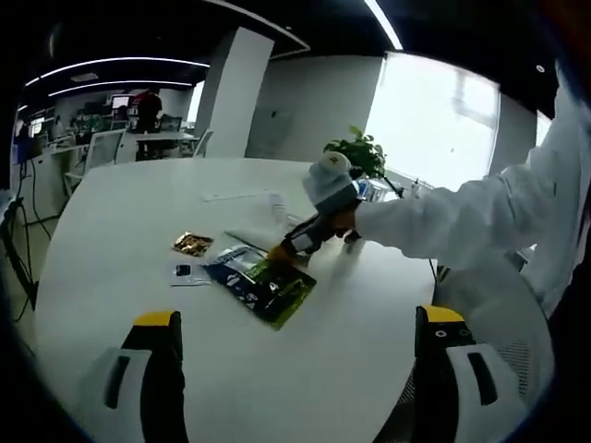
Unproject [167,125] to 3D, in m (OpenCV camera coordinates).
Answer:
(-2.480, -1.795, 2.739)

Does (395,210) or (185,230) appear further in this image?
(185,230)

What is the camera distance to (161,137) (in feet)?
6.104

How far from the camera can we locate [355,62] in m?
2.209

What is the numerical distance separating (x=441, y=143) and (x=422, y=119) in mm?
403

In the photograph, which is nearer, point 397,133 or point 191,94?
point 397,133

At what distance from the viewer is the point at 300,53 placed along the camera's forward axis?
8.817 ft

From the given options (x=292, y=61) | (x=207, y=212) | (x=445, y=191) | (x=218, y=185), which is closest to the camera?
(x=445, y=191)

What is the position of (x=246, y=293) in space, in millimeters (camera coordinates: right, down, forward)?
(-73, 100, 251)

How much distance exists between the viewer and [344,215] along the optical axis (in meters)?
0.268

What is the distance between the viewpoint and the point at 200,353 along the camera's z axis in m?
0.154

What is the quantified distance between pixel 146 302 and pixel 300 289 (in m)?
0.228

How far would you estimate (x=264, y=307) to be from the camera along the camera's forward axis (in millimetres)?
237

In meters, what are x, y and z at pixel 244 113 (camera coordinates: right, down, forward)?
(-0.874, -1.726, 2.691)

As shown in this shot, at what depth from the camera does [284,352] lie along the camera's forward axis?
0.186 meters

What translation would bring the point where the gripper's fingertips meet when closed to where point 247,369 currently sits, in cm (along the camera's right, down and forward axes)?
(-5.2, 10.5, 3.0)

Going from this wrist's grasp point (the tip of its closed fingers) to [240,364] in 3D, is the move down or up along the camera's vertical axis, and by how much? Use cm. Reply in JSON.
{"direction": "down", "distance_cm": 10.1}

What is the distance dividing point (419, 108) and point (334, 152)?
263.7 centimetres

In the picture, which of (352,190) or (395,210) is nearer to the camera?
(395,210)

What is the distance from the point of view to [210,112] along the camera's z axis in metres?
2.354

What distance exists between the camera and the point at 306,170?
4.233 feet

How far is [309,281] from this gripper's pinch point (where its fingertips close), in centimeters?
19.2

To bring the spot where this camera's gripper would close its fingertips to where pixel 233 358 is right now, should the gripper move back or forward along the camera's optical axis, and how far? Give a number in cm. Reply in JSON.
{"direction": "forward", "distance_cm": 3.8}

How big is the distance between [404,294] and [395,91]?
2817 mm

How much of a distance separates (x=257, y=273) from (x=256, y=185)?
48.7 centimetres

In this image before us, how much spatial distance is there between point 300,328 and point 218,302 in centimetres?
11.3

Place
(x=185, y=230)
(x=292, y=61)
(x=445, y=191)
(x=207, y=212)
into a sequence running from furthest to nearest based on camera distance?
(x=292, y=61), (x=207, y=212), (x=185, y=230), (x=445, y=191)
